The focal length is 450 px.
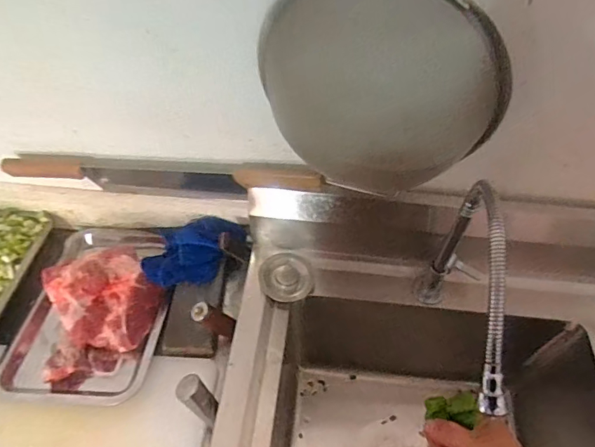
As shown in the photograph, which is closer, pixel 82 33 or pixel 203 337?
pixel 82 33

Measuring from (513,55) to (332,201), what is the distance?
341 mm

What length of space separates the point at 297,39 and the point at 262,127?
6.72 inches

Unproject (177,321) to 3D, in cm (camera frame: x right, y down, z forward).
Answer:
(-18.2, 14.9, 69.8)

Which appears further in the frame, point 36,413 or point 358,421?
point 358,421

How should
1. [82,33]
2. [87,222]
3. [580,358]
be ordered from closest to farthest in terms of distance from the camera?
[82,33]
[580,358]
[87,222]

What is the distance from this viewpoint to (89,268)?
0.678 meters

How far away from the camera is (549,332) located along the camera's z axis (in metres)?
0.711

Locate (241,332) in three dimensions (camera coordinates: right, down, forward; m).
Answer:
(-0.079, 0.156, 0.650)

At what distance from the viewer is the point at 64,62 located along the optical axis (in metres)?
0.605

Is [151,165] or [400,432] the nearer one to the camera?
[151,165]

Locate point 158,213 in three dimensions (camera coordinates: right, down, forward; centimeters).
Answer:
(-23.9, -1.8, 79.0)

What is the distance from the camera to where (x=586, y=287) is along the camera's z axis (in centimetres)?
68.8

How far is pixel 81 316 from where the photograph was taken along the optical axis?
0.646 m

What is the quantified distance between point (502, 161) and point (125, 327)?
24.30 inches

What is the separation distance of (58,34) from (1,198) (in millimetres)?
355

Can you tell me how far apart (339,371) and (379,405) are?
10.1cm

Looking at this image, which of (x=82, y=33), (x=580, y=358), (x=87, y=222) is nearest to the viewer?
(x=82, y=33)

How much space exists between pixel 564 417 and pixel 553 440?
6.5cm

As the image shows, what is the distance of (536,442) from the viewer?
31.06 inches

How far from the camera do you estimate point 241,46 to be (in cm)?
57.3

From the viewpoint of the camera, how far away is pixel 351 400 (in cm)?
86.8

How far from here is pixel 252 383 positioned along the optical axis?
1.983ft
